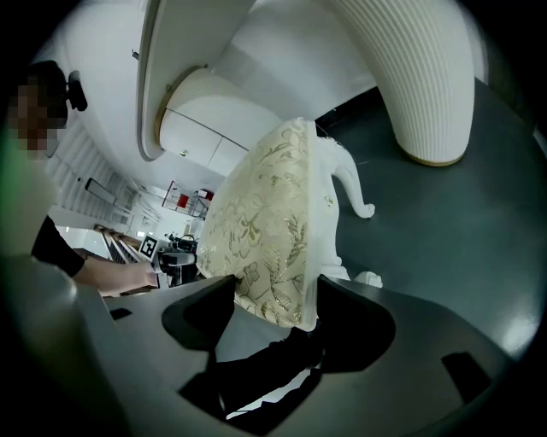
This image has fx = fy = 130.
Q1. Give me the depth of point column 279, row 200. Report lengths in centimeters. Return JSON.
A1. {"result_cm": 10.7}

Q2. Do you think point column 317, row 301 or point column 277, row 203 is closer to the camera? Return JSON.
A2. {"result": "point column 317, row 301"}

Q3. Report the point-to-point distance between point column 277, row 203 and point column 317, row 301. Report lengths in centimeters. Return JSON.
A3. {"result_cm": 8.1}

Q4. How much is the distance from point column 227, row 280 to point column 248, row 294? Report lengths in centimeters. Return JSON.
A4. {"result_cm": 2.9}

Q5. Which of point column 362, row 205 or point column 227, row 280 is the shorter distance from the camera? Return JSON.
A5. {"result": "point column 227, row 280"}

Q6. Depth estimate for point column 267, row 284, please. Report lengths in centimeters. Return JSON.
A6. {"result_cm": 9.1}

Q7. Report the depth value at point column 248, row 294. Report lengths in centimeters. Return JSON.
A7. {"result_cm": 9.6}

